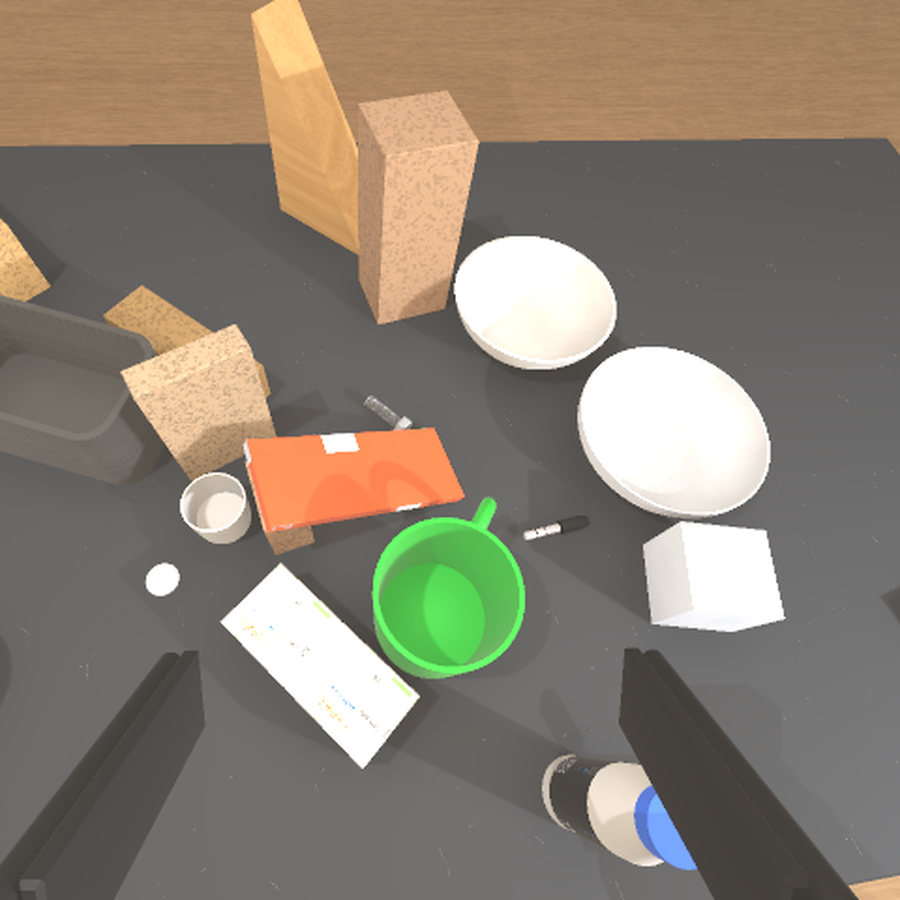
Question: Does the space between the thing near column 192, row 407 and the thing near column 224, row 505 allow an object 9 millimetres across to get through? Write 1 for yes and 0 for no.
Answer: 1

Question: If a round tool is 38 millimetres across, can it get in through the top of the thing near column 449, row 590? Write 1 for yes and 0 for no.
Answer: 1

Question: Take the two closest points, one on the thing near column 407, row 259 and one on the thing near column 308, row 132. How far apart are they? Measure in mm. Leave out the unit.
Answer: 27

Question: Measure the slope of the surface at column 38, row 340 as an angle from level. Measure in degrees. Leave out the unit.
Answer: 90

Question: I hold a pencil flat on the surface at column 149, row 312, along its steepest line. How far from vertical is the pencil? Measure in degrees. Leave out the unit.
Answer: 90

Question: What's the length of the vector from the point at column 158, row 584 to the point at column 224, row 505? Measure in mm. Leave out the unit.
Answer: 71

